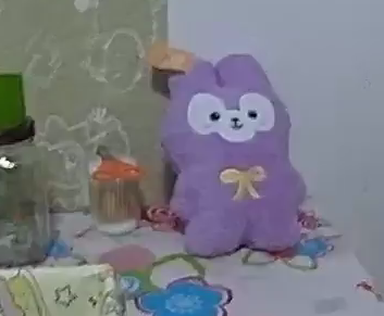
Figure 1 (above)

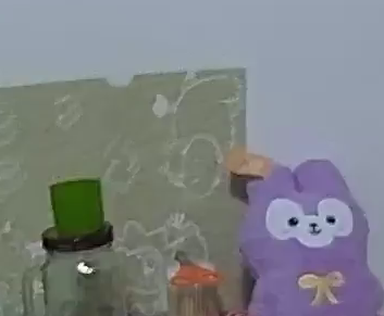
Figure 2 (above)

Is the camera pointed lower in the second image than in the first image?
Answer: no
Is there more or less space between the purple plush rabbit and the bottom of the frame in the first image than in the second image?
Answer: more
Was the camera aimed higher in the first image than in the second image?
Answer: no
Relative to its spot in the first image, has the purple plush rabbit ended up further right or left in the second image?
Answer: right
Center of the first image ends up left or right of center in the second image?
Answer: right
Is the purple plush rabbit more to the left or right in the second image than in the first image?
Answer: right
